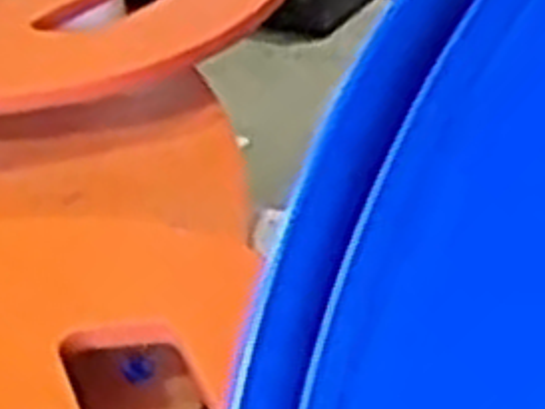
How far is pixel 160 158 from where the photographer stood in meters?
0.715

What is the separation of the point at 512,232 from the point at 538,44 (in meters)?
0.030

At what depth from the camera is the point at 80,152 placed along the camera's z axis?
70.6 cm

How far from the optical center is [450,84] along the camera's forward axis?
217 mm

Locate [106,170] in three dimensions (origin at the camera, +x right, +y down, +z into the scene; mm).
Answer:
(-77, -16, 703)

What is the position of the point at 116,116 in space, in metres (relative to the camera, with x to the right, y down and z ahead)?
(-0.074, -0.042, 0.716)

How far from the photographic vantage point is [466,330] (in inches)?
9.02

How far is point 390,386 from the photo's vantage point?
222 millimetres

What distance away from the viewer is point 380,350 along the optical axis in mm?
219

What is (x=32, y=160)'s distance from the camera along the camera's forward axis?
705mm

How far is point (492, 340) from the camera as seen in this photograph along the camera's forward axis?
23.2cm

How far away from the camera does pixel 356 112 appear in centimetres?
23.3

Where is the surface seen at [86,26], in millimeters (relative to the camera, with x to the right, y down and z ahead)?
(-93, -90, 762)
